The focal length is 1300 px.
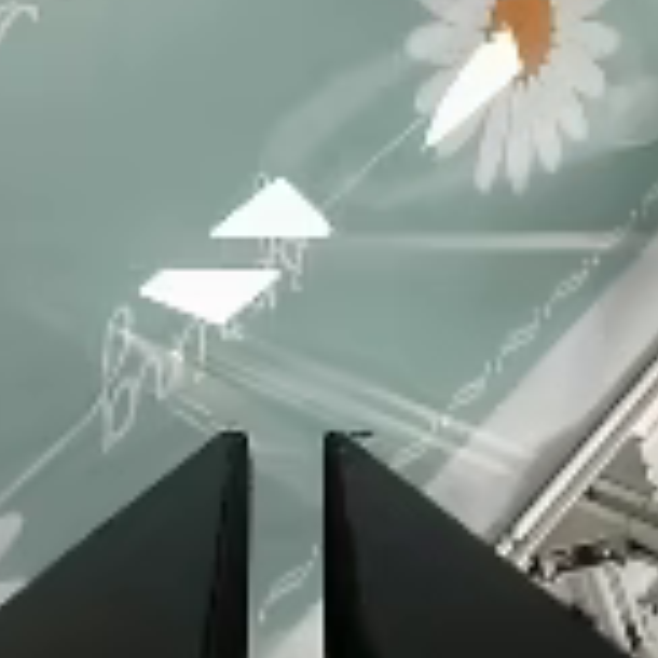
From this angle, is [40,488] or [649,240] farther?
[649,240]

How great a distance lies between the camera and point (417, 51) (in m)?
0.446

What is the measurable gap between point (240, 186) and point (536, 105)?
0.481 feet

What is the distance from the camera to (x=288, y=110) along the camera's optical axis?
0.412m

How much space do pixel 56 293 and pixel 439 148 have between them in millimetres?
160

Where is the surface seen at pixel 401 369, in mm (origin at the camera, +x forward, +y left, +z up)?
(476, -27, -15)

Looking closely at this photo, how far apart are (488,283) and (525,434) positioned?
0.074m

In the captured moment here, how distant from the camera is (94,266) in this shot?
0.375m

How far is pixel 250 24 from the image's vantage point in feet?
1.291

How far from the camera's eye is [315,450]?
0.455m

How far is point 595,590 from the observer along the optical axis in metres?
0.582

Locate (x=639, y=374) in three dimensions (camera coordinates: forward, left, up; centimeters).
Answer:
(58.6, -13.9, -2.0)

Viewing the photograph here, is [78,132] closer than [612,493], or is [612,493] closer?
[78,132]

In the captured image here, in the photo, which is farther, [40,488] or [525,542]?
[525,542]

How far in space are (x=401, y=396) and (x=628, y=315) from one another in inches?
5.56

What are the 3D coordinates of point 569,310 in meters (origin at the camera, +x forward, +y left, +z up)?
(0.539, -0.099, 0.008)

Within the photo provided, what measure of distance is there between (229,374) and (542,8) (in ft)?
0.619

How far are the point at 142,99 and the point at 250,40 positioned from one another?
43 mm

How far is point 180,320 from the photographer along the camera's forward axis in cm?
40.1

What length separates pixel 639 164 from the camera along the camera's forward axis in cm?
55.0

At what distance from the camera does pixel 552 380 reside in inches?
21.31
